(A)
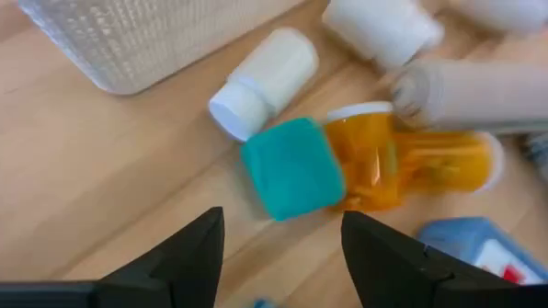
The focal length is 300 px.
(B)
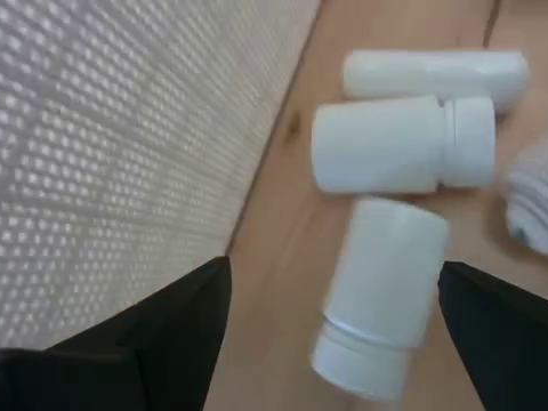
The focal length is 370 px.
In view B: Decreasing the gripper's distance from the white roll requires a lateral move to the right.
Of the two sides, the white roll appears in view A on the right.
